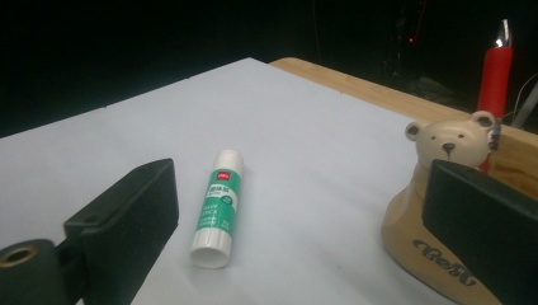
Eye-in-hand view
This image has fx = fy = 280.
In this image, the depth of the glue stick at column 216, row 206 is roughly 19.0 centimetres.
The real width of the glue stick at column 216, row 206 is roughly 2.4 centimetres.
